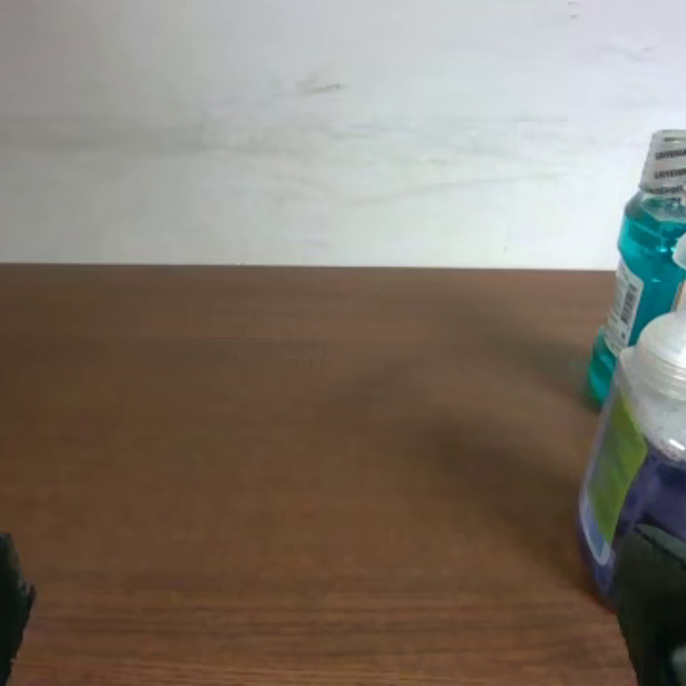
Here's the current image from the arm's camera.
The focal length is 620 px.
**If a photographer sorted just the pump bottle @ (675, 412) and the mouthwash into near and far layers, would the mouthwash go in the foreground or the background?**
the background

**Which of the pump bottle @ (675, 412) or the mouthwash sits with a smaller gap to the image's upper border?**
the mouthwash

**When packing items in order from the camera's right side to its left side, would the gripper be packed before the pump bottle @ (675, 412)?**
no

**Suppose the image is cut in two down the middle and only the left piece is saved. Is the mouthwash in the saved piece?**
no

